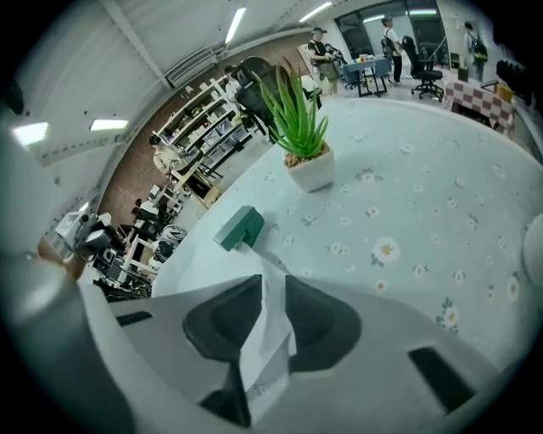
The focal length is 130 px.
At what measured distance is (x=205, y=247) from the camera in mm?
216

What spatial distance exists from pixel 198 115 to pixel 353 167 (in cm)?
403.5

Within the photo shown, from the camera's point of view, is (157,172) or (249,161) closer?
(249,161)

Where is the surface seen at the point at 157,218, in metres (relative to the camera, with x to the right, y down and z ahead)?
(-3.020, 0.145, 2.650)

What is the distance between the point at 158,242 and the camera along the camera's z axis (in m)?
1.78

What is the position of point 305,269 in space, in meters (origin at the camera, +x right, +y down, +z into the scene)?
(0.029, 0.053, 0.111)

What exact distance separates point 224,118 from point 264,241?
4.07 metres

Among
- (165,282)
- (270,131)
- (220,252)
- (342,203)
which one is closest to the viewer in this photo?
(342,203)

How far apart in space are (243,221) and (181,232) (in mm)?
2543

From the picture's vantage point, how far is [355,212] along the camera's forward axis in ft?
0.37

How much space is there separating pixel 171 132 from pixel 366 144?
427.5 cm

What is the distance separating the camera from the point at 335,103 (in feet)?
0.90

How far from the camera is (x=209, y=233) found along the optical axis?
23.3 centimetres

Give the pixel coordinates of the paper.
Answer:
(267, 339)

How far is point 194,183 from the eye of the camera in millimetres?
1761

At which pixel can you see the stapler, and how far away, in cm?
(239,227), 14.3 cm

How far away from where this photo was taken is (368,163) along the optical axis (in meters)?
0.13

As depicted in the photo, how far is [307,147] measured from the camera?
0.11m

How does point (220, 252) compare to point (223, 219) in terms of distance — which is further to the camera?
point (223, 219)
